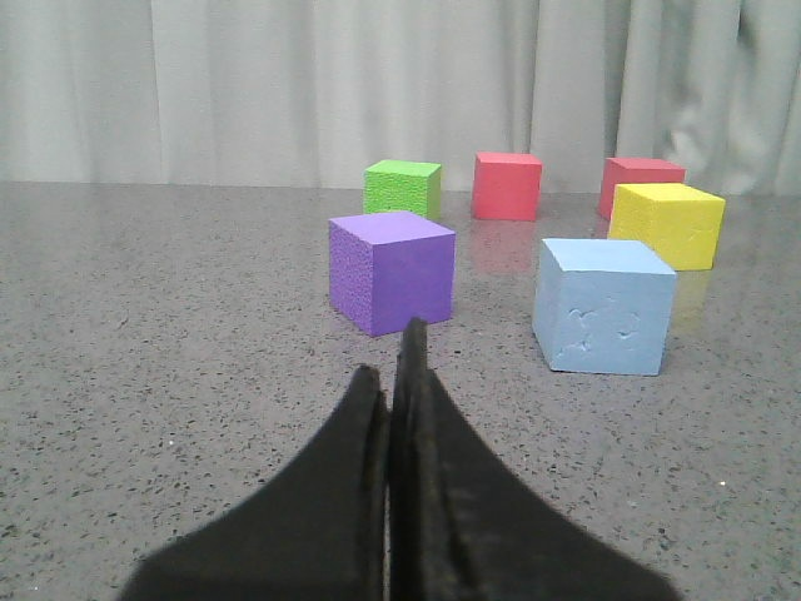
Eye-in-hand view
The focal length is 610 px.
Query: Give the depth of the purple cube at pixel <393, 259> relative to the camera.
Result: Around 360mm.
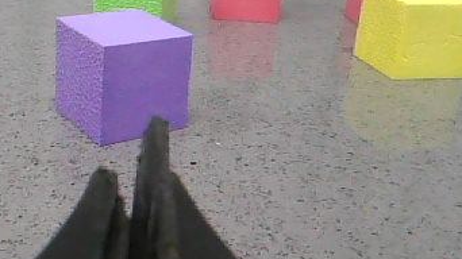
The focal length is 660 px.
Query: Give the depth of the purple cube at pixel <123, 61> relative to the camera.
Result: Around 359mm.
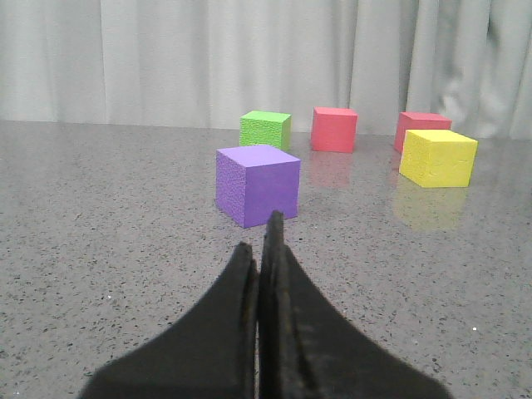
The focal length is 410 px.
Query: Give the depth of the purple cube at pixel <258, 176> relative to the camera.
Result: Around 360mm.
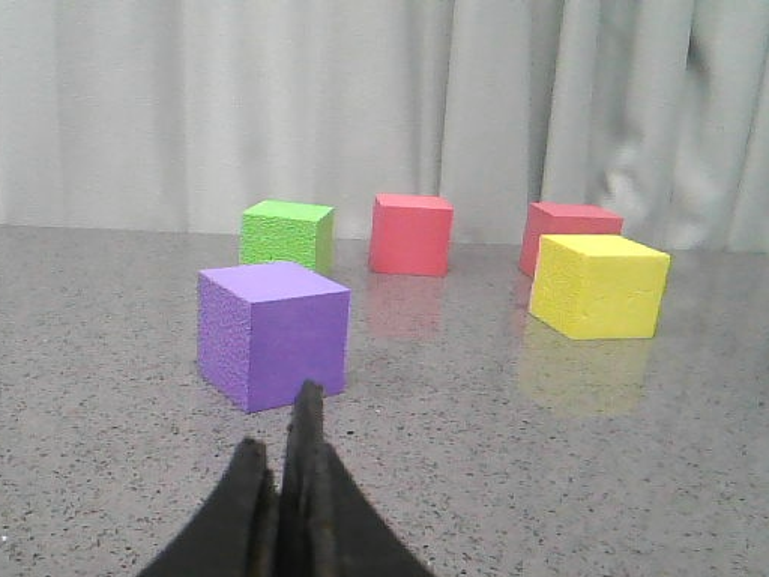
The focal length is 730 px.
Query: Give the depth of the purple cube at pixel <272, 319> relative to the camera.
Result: Around 359mm.
